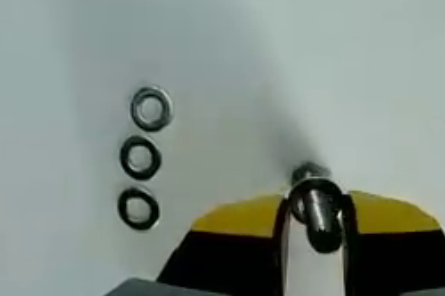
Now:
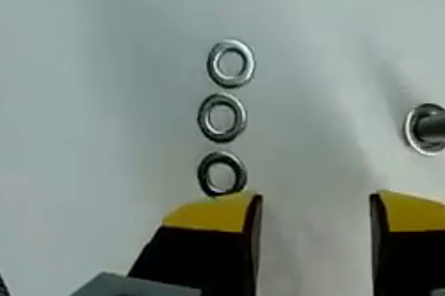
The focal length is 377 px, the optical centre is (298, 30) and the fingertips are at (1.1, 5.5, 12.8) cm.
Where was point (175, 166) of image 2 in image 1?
[98, 197]
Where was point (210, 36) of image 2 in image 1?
[137, 80]
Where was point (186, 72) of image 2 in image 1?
[113, 111]
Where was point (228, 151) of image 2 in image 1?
[145, 187]
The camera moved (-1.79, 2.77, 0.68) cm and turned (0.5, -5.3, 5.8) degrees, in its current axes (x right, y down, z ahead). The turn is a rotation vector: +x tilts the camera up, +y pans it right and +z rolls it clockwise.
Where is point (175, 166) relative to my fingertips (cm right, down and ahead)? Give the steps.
In image 1: (98, 197)
Lens distortion: too large to triangulate
Estimated depth ≈ 13.8 cm
Right of the camera ≈ -4.9 cm
Down from the camera ≈ 5.4 cm
Offset = (right, down, depth) - fingertips = (-4.9, 5.4, 13.8) - (1.1, 5.5, 12.8) = (-6.0, -0.1, 1.0) cm
Between the fingers? no
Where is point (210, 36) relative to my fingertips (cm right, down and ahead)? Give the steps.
In image 1: (137, 80)
Lens distortion: too large to triangulate
Estimated depth ≈ 15.4 cm
Right of the camera = (x - centre x) * depth / focal length = (210 - 298) * 15.4 / 377 = -3.6 cm
Down from the camera = (y - centre y) * depth / focal length = (36 - 30) * 15.4 / 377 = 0.2 cm
Offset = (right, down, depth) - fingertips = (-3.6, 0.2, 15.4) - (1.1, 5.5, 12.8) = (-4.7, -5.3, 2.6) cm
Between the fingers? no
